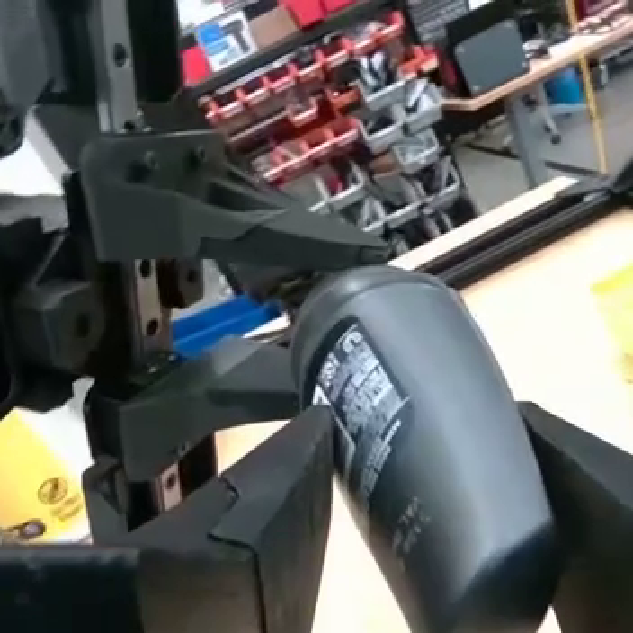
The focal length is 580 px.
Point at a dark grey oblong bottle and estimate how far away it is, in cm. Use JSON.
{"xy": [437, 470], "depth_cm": 8.3}
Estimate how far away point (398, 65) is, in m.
2.088
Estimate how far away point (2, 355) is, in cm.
16.2
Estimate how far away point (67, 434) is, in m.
0.528
